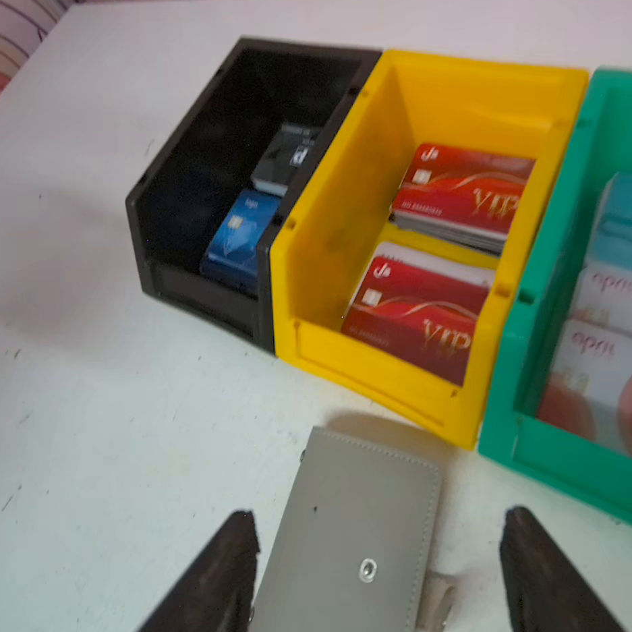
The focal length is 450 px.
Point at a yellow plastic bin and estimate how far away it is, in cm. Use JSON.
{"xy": [506, 109], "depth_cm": 26.1}
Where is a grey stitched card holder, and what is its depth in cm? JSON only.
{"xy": [331, 628], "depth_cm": 21.6}
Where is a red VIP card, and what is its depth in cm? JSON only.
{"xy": [461, 187], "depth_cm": 28.9}
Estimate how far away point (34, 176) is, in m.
0.47
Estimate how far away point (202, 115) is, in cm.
30.8
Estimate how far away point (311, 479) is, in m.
0.24
